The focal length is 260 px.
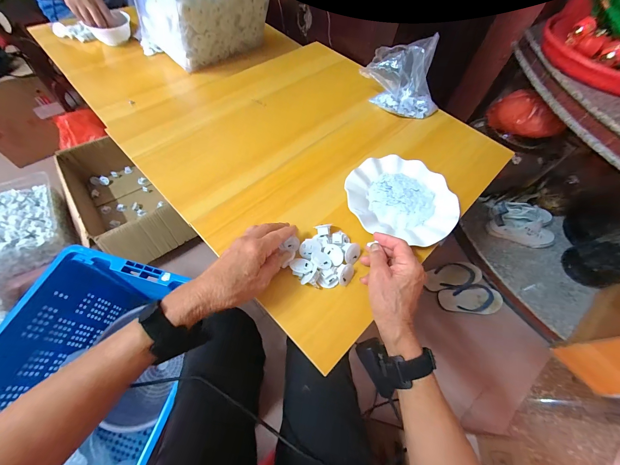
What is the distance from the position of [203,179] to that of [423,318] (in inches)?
33.28

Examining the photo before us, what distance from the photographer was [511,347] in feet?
2.876

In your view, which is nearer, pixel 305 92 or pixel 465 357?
pixel 305 92

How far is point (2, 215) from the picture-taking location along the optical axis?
2.771 ft

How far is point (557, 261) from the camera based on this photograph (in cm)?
102.7

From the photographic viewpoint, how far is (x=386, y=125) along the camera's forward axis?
22.76 inches

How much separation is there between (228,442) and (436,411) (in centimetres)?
32.1

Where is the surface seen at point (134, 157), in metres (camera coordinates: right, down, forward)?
(-0.318, -0.136, 0.475)

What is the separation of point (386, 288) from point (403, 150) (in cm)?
33.8

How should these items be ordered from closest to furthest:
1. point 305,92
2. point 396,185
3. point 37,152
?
point 396,185
point 305,92
point 37,152

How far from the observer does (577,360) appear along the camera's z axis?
94.0cm

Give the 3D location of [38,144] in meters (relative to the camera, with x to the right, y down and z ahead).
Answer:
(-1.153, -0.374, 1.115)

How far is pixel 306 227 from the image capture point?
1.429 feet

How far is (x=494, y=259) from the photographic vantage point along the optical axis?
1.009 m

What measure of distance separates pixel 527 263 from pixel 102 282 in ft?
4.738

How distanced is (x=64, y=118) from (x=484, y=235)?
5.646ft

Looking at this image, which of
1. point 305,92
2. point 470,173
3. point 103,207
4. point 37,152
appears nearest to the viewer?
point 470,173

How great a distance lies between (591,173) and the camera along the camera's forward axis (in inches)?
41.37

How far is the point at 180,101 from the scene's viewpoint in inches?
23.10

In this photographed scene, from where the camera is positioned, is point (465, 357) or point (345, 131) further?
point (465, 357)

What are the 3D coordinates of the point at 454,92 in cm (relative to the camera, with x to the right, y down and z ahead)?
(60.7, -58.5, 110.2)

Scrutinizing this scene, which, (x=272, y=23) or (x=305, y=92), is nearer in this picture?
(x=305, y=92)

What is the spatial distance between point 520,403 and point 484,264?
449 mm
